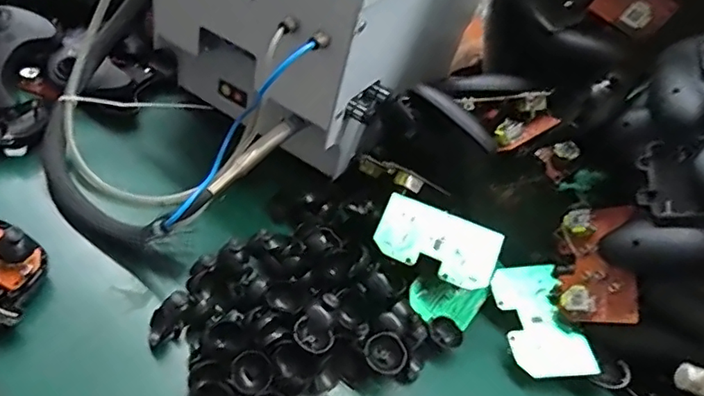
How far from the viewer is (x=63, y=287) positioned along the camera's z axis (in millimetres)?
380

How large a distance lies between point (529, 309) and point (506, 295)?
19mm

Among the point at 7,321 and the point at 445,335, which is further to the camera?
the point at 445,335

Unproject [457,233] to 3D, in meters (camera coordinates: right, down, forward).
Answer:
(0.081, 0.028, 0.442)

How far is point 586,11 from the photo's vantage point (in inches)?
20.02

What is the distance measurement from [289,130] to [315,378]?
20.9 centimetres

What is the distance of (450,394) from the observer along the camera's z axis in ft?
1.336

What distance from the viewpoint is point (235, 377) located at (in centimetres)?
35.6

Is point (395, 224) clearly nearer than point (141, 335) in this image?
No

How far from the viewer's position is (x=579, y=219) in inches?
18.29

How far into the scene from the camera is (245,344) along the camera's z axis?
1.206 feet

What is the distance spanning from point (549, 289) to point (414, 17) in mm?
259

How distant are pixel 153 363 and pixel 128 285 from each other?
0.066 meters

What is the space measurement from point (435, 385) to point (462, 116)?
0.207 m

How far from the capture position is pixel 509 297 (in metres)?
0.460

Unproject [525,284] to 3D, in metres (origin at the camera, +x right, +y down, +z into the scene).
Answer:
(0.139, 0.071, 0.467)

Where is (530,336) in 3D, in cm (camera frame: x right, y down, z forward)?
(13.5, 10.8, 44.2)

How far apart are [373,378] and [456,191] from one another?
18.5 centimetres

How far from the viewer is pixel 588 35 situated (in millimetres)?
499

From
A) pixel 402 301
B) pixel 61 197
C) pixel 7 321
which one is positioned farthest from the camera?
pixel 61 197

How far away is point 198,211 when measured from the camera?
1.370 ft

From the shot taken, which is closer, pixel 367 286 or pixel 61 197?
pixel 367 286

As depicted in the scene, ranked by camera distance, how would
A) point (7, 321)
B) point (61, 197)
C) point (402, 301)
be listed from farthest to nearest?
point (61, 197)
point (402, 301)
point (7, 321)
